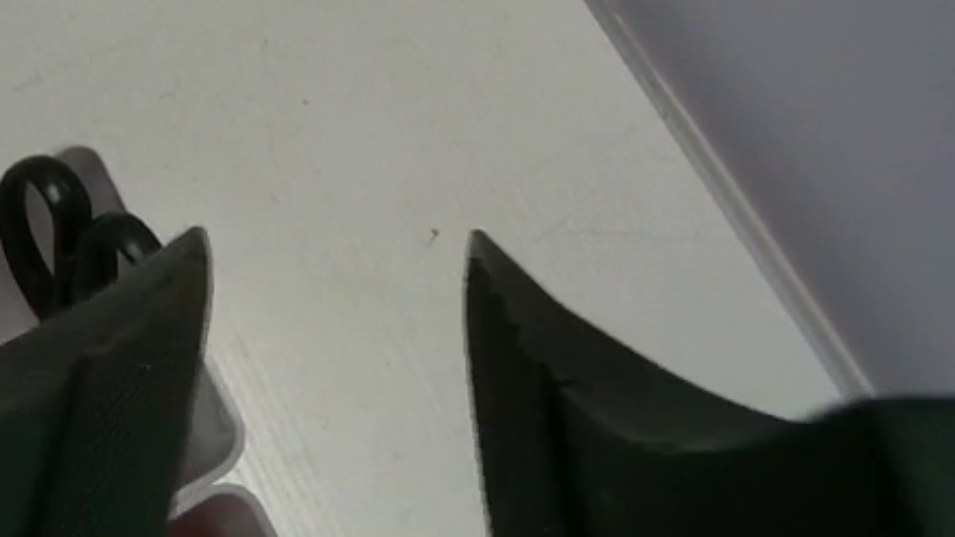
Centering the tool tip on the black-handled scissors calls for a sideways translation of 6.3 centimeters left.
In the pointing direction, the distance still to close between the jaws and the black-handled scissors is 3.5 centimeters.
